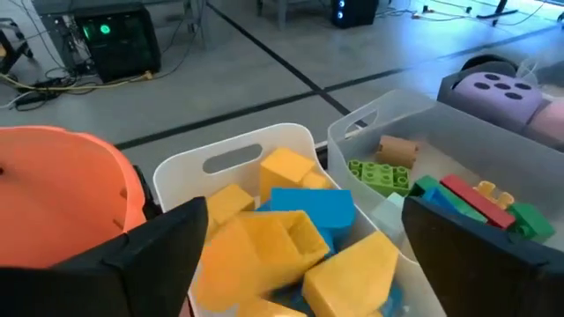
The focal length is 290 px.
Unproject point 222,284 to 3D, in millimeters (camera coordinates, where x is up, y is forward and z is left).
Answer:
(-69, 159, 34)

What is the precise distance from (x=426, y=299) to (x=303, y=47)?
9.935 ft

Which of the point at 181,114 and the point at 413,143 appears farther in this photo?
the point at 181,114

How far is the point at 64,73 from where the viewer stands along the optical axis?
2377 mm

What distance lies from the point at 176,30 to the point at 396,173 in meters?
3.529

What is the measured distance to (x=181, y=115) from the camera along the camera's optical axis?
197.6cm

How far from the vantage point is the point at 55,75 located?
235.8cm

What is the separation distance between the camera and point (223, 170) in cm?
26.1

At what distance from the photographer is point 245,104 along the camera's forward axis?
2.092 metres

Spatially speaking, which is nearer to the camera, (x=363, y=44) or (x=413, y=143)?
(x=413, y=143)

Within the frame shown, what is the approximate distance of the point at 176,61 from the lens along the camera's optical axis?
265.1 cm

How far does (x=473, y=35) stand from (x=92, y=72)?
3.934 meters

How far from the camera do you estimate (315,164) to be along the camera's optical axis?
0.833ft

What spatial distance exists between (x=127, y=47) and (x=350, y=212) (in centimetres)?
268.9

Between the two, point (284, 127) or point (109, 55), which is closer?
point (284, 127)

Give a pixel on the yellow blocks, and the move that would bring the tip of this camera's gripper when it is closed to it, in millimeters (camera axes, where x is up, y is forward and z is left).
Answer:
(353, 273), offset (-51, 67, -33)

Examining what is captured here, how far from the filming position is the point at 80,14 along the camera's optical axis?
208.8 centimetres

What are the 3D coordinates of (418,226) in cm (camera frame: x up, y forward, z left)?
(-2.2, 9.7, -4.6)

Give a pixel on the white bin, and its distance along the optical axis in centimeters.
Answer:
[231, 151], 24.9 centimeters
